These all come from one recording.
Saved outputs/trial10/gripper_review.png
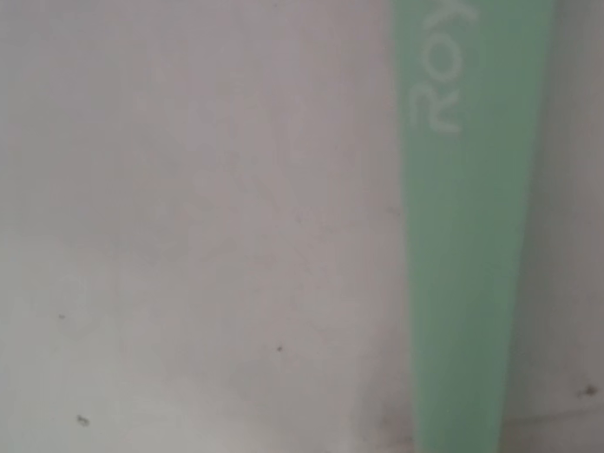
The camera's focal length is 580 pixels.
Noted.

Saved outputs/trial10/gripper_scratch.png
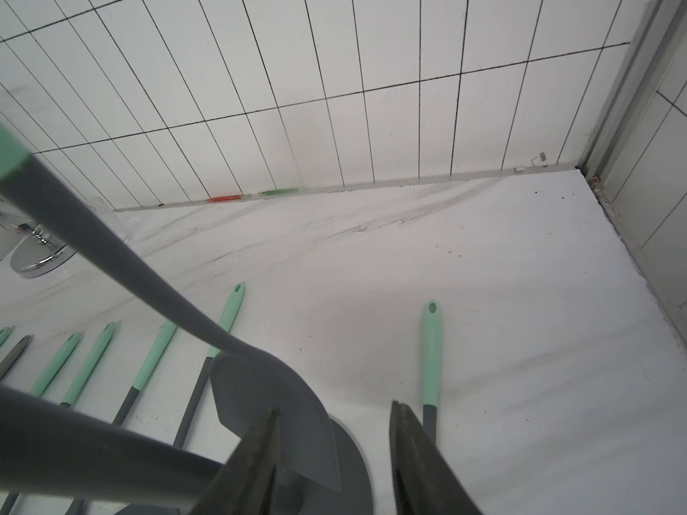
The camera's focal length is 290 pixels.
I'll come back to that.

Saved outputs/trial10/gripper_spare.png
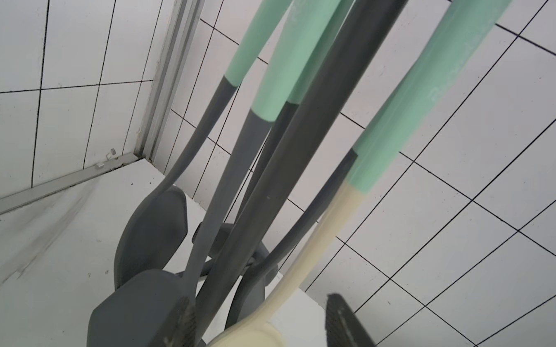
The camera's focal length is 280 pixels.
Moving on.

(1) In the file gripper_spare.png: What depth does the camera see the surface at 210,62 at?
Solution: ~44.2 centimetres
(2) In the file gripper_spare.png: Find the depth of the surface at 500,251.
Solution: ~39.1 centimetres
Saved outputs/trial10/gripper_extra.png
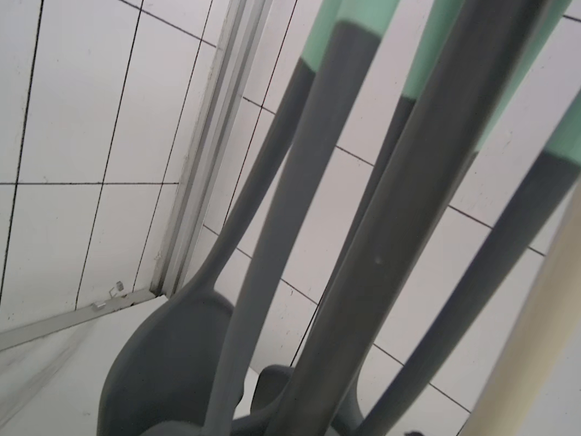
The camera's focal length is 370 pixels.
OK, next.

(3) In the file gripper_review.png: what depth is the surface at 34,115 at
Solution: ~10.4 centimetres
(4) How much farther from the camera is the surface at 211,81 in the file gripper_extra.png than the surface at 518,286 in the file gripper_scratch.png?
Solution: 11.6 centimetres
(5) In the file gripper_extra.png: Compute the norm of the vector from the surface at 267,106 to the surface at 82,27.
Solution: ~18.7 centimetres
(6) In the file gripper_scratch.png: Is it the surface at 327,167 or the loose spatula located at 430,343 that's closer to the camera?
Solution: the loose spatula located at 430,343
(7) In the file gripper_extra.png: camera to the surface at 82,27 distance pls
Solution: ~32.3 centimetres
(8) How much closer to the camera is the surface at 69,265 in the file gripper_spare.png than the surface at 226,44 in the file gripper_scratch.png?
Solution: 8.4 centimetres
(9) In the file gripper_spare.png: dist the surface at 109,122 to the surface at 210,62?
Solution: ~20.6 centimetres
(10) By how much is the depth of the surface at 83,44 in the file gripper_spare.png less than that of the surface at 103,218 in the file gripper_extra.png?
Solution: 9.6 centimetres
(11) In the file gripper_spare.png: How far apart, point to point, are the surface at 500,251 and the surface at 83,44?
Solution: ~60.0 centimetres
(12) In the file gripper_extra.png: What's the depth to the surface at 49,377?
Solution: ~31.1 centimetres
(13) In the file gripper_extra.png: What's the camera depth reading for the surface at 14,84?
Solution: ~29.9 centimetres
